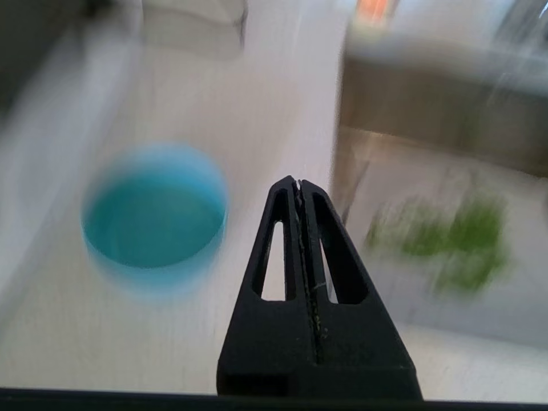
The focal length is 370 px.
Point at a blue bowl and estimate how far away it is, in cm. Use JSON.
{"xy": [156, 203], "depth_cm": 33.0}
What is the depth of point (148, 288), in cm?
31.6
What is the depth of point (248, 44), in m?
0.479
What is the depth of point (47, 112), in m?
0.381
